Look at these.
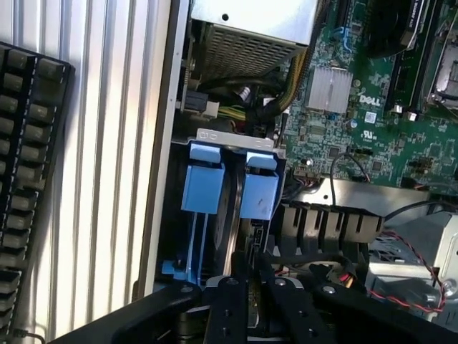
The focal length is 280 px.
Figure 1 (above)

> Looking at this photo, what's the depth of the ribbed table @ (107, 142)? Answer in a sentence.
It's roughly 30.1 cm from the lens.
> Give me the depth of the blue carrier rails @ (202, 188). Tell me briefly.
16.0 cm.
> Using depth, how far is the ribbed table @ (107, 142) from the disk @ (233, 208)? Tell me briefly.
~19.2 cm
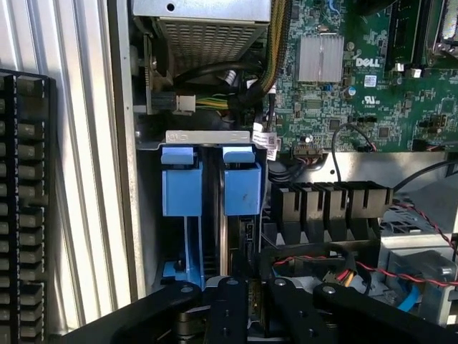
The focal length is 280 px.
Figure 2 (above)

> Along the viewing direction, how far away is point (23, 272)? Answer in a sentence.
Its depth is about 28.2 cm.
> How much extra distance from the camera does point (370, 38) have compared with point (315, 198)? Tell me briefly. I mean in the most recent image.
About 5.0 cm.
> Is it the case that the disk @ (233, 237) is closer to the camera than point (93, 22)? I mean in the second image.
yes
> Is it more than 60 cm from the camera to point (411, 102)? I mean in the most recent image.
no
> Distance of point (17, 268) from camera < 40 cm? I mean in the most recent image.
yes
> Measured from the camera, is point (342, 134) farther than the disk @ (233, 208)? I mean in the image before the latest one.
yes
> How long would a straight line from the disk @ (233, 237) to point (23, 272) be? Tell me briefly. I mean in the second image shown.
Close to 24.6 cm.
